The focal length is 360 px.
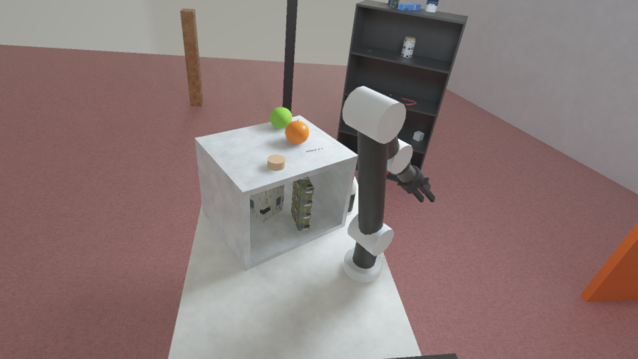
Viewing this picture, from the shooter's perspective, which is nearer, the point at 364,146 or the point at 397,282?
the point at 364,146

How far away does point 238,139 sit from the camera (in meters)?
1.109

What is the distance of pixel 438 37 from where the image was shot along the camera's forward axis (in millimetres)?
2607

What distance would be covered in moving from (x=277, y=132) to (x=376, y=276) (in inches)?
21.54

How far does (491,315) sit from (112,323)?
1.976 m

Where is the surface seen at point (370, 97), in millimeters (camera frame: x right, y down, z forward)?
(104, -164, 723)

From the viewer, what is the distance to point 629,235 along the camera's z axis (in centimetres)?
188.6

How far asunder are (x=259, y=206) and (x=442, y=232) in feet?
5.746

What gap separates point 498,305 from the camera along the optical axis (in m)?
2.053

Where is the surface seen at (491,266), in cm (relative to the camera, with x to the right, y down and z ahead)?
(111.2, 55.7, 231.2)

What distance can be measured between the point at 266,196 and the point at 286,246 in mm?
173

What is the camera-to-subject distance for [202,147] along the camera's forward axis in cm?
105.2

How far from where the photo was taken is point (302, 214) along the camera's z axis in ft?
3.788

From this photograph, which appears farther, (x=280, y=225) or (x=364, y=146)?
(x=280, y=225)

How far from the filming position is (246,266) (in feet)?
3.419

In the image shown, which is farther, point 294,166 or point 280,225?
point 280,225

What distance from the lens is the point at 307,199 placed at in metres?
1.124
